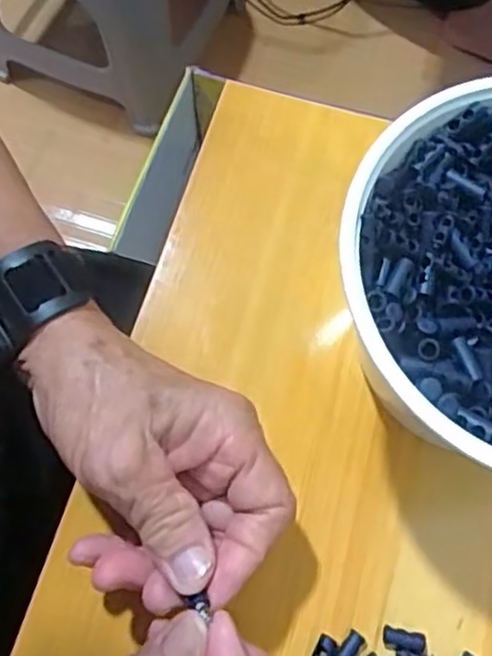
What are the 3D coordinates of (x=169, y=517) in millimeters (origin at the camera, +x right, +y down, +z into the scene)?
(-30, 74, 277)

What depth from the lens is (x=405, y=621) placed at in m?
0.324

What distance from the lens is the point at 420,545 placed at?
1.105ft

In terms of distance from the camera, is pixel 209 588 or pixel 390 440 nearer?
pixel 209 588

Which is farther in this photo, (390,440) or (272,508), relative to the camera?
(390,440)

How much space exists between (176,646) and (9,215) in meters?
0.199

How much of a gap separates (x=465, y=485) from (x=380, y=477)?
0.042 metres

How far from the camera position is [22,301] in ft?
0.970

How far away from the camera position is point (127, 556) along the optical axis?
292mm

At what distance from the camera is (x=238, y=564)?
0.280 metres

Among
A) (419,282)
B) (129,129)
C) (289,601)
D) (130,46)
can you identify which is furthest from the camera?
(129,129)

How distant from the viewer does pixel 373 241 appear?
0.264 meters

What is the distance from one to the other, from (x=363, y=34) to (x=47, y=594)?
0.964 metres

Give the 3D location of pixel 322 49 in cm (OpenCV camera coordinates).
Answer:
(12.4, -44.7, 105.4)

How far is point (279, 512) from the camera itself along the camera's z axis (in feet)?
0.940

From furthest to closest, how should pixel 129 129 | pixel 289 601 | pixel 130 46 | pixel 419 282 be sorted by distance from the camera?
pixel 129 129 → pixel 130 46 → pixel 289 601 → pixel 419 282

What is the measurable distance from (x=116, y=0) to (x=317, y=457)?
672 mm

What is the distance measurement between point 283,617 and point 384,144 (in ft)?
0.716

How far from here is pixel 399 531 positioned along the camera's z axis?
33.8cm

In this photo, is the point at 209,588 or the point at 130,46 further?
the point at 130,46

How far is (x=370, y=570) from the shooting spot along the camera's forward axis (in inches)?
13.07

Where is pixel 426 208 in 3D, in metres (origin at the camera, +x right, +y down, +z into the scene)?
(0.074, -0.049, 0.274)

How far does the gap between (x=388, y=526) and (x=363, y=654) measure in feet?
0.184
